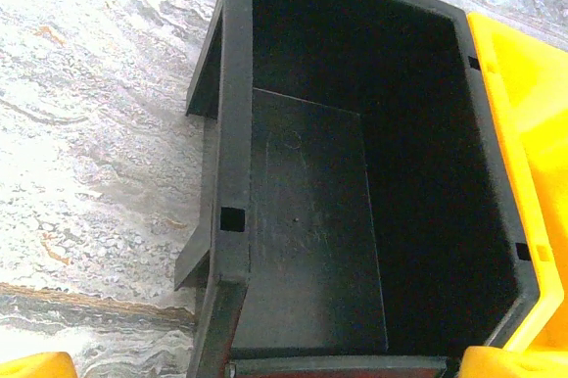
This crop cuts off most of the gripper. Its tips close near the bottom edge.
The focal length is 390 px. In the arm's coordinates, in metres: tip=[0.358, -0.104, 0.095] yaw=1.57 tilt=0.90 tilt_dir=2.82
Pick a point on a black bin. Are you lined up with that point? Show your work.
Black bin: pixel (235, 186)
Going straight down, the gripper lands at: (229, 374)
Gap right in the image ≈ -0.009 m
Gap up in the image ≈ 0.049 m
Image right, in the arm's axes = (cos(yaw), sin(yaw)) = (cos(1.57), sin(1.57)) = (0.001, 1.000)
Image up, in the arm's axes = (-sin(yaw), cos(yaw)) = (-1.000, 0.001)
Move = gap right × image right + gap up × image up = -0.009 × (0.001, 1.000) + 0.049 × (-1.000, 0.001) = (-0.049, -0.009) m
New position = tip + move = (0.358, -0.104) + (-0.049, -0.009) = (0.309, -0.113) m
Length of the move = √((-0.049)² + (-0.009)²) = 0.050 m
Lined up (within 0.02 m)? 0.050 ≥ 0.02, so no
